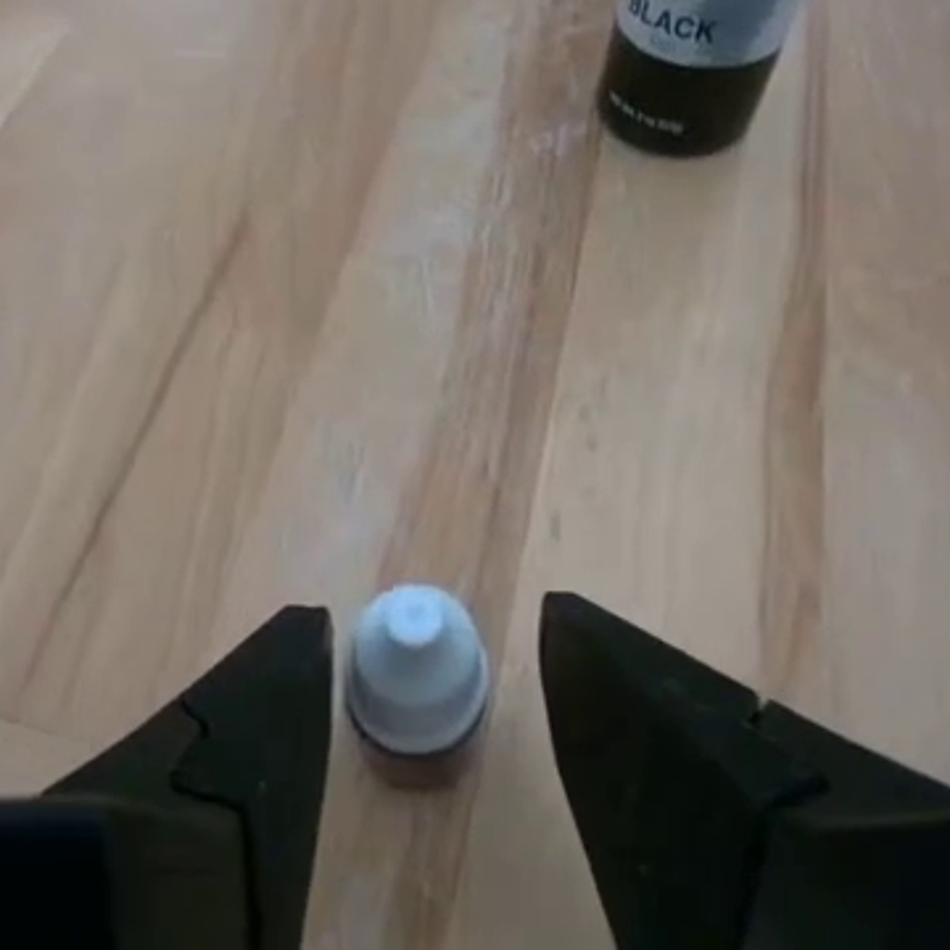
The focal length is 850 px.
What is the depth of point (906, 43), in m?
0.204
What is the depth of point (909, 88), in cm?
19.5
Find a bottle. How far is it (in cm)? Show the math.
Position in the image: (695, 48)
Endpoints: (602, 77), (769, 77)
Apparent size = 769 - 602 = 167 px
Real size ≈ 3.3 cm
Distance = focal length * real size / apparent size = 850 * 3.3 / 167 = 16.8 cm
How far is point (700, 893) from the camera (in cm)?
6.6
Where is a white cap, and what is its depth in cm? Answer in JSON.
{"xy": [418, 690], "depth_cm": 11.3}
